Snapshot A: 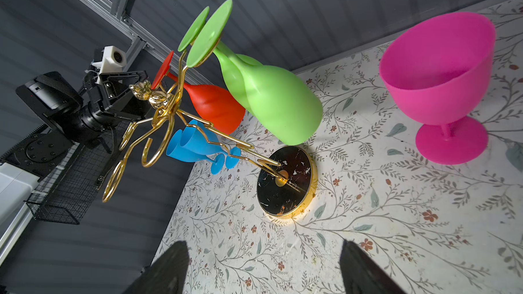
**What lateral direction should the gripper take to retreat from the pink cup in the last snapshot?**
left

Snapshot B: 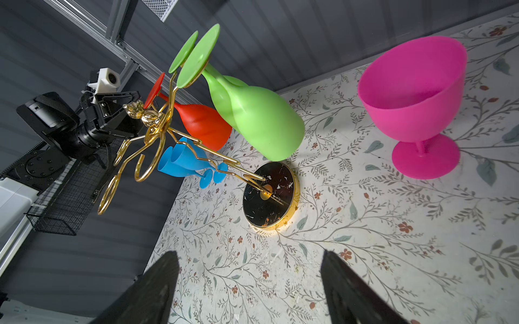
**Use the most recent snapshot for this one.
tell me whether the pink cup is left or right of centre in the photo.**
right

